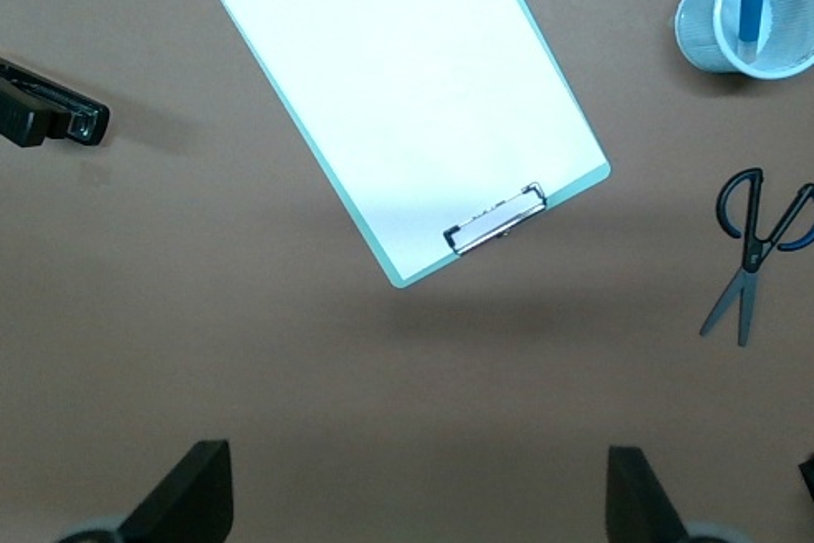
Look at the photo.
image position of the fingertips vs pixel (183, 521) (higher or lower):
higher
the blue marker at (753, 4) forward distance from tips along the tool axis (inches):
13
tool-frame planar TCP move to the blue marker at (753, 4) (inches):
right 9; up 7
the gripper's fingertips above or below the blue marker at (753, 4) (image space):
below
